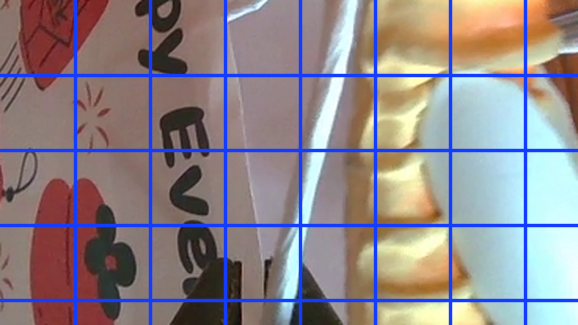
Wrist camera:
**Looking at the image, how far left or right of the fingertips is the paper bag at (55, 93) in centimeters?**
6.3 centimeters left

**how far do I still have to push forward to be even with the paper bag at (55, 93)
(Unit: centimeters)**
10.2 centimeters

